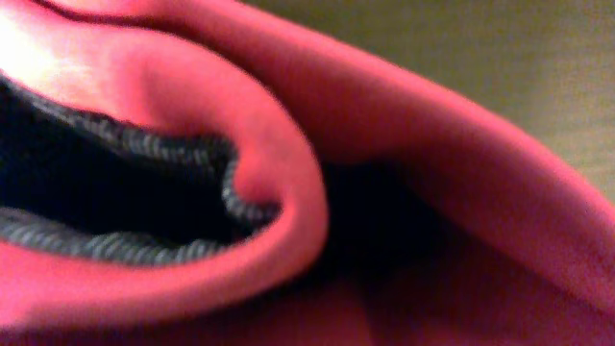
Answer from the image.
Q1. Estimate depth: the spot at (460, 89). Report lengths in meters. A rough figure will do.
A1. 0.09 m

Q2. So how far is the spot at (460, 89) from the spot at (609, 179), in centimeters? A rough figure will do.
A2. 7 cm

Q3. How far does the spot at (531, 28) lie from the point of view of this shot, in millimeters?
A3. 84 mm

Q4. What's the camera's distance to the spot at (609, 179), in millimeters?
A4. 104 mm

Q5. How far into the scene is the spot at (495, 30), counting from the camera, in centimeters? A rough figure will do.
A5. 8 cm

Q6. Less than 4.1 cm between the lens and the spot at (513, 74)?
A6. Nope

